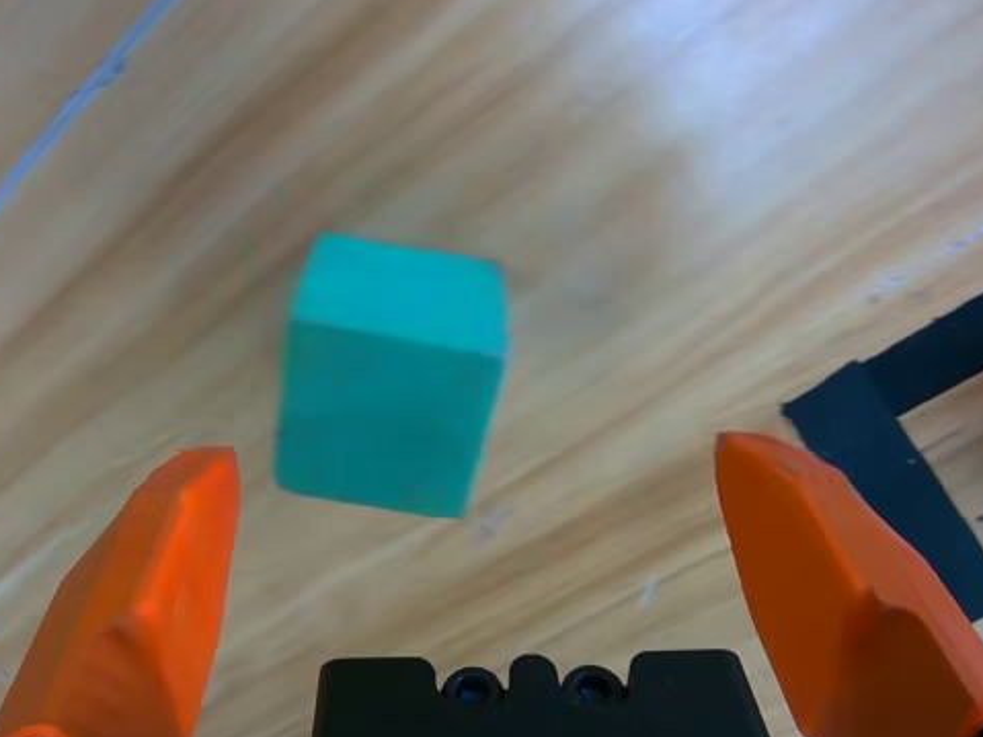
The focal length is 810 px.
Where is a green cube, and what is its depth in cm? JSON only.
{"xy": [397, 347], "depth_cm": 14.4}
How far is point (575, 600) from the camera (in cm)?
23.6
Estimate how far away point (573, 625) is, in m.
0.242
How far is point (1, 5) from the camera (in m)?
0.152
